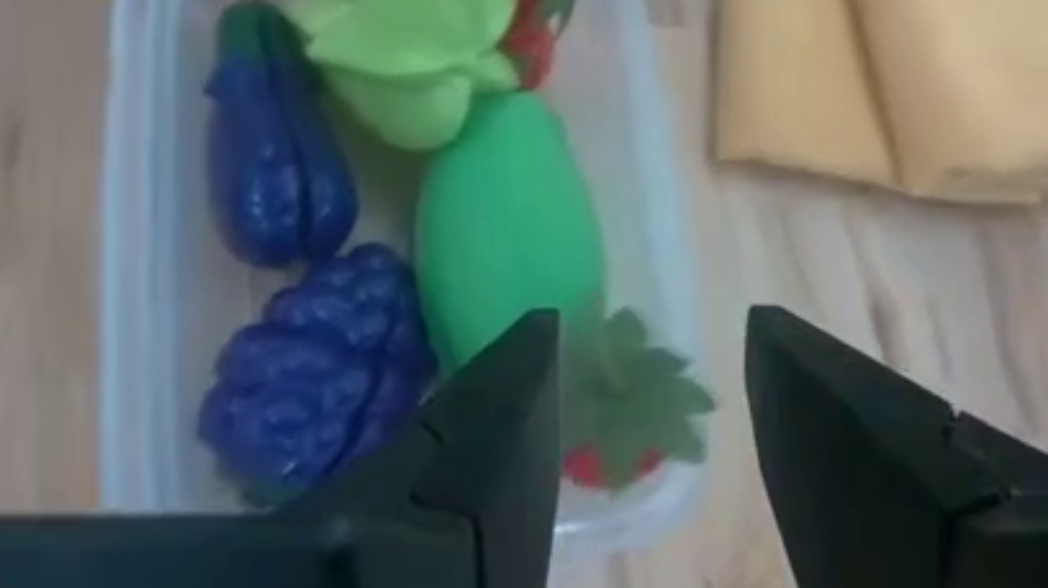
For my lab report, what is the width of the produce seen at (278,175)? Tell me briefly.
Answer:
That'd be about 2.7 cm.
distance from the produce seen at (278,175) to the green fruit seen at (507,232)? Tell me briefly.
Answer:
The distance is about 5.4 cm.
